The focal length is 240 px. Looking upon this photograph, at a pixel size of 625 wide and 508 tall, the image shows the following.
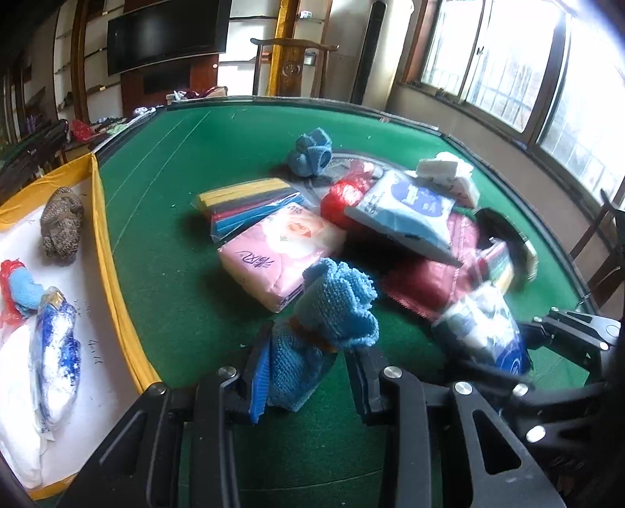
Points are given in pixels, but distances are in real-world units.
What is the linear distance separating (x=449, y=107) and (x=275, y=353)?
5.928 feet

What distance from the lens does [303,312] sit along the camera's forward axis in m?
0.10

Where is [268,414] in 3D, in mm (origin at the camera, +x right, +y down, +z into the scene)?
(-22, 80, 111)

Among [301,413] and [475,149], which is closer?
[301,413]

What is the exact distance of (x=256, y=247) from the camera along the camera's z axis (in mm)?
149

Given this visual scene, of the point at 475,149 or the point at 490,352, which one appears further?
the point at 475,149

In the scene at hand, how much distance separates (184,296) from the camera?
148 mm

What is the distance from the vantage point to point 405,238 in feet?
0.49

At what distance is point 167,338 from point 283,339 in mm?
82

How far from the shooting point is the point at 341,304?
0.09 m

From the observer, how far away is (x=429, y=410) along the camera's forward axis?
0.06 metres

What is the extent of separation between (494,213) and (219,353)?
31.3cm

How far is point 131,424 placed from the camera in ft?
0.15

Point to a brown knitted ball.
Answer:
(63, 226)

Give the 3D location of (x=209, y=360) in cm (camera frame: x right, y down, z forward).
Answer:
(-5.8, 5.5, 12.3)

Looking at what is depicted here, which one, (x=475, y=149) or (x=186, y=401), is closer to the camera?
(x=186, y=401)

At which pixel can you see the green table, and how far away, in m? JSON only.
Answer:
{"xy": [175, 250], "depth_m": 0.171}

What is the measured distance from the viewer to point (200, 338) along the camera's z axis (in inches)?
5.17

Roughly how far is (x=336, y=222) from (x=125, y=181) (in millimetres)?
257

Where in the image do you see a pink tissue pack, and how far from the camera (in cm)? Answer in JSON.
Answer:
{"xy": [281, 250], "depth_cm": 15.0}

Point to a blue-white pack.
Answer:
(54, 351)

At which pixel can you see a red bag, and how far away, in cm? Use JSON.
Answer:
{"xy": [429, 273], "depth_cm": 16.6}

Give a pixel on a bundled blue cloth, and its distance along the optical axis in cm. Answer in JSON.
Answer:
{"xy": [332, 308], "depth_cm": 9.1}
